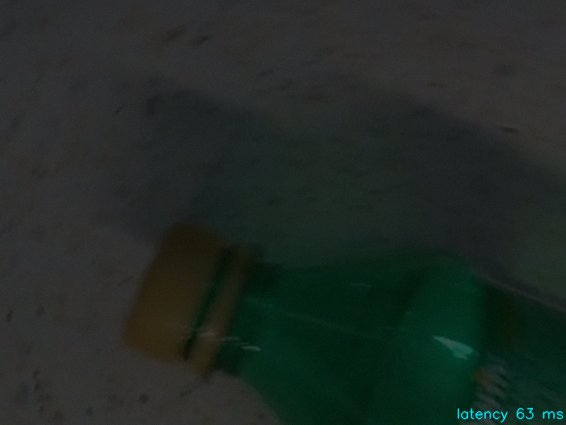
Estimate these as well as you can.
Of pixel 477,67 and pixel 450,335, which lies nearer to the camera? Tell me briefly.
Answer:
Pixel 450,335.
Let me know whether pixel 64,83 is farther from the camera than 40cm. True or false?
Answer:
False
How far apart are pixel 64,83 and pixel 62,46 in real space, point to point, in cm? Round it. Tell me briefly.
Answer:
About 1cm.
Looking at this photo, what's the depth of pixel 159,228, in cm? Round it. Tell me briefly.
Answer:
20cm or so.
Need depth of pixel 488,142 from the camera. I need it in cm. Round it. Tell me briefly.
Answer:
20cm.
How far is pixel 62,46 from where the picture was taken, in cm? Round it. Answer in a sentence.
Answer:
It's roughly 19cm from the lens.
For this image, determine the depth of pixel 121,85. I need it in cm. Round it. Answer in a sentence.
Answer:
I'd say 19cm.
